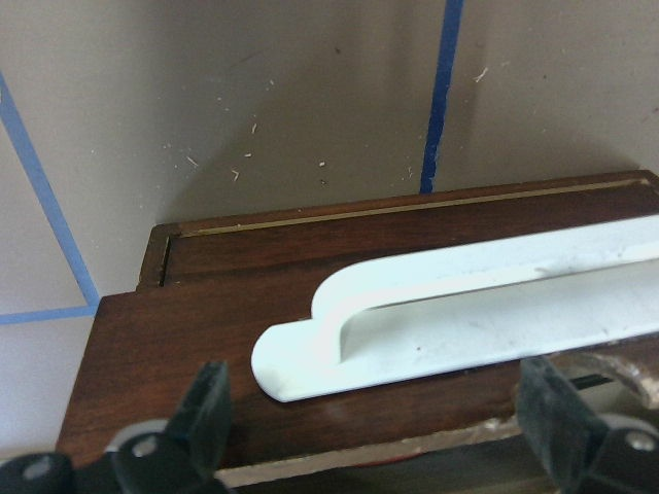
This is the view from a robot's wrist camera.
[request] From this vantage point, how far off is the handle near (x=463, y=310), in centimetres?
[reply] ~19.3 centimetres.
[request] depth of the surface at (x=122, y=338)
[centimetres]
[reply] ~20.7 centimetres.
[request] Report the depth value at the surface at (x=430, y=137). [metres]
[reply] ~0.302 metres.
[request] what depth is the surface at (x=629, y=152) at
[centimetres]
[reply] ~33.3 centimetres.
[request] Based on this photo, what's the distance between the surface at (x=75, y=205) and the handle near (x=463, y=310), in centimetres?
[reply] ~24.0 centimetres.
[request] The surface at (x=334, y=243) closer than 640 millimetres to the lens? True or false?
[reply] True.
